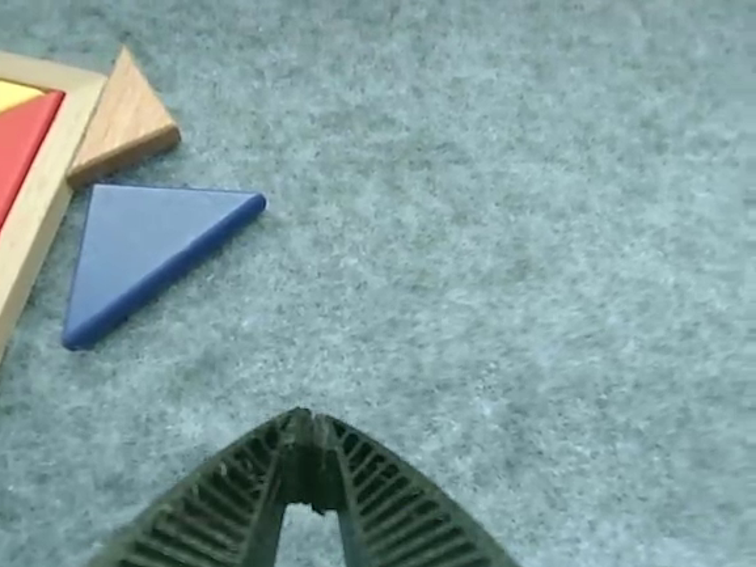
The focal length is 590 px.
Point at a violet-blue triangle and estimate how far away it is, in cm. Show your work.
Pixel: (142, 250)
Edge pixels: (98, 184), (173, 282)
Span in the image = √((173 - 98)² + (282 - 184)²) = 123 px
Actual span ≈ 3.5 cm
Distance from the camera = focal length × actual span / span in the image = 590 × 3.5 / 123 = 16.8 cm
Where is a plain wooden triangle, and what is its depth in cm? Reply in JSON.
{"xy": [125, 125], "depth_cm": 17.0}
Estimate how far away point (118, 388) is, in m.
0.154
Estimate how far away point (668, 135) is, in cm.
19.1
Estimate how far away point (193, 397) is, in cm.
15.4
